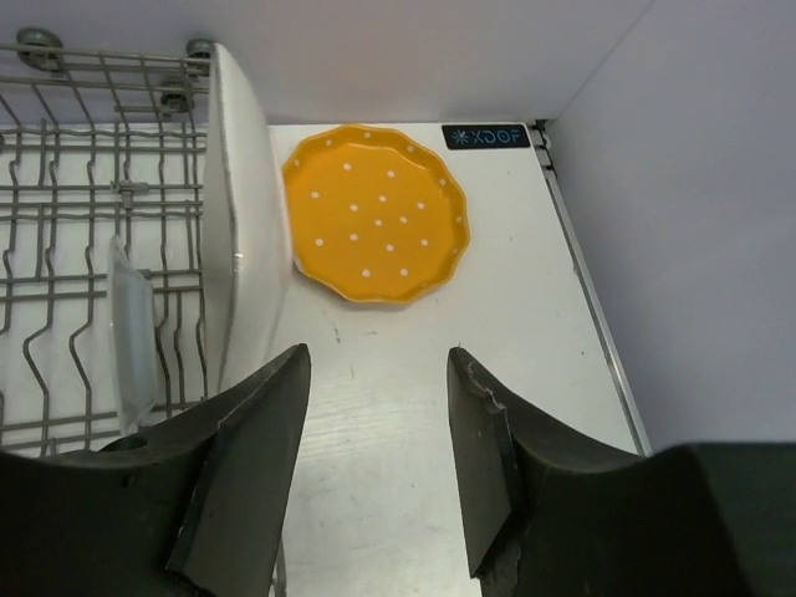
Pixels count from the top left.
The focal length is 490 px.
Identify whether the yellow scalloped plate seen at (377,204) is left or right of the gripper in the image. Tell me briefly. The answer is left.
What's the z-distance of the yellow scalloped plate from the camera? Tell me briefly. It's roughly 49.3 cm from the lens.
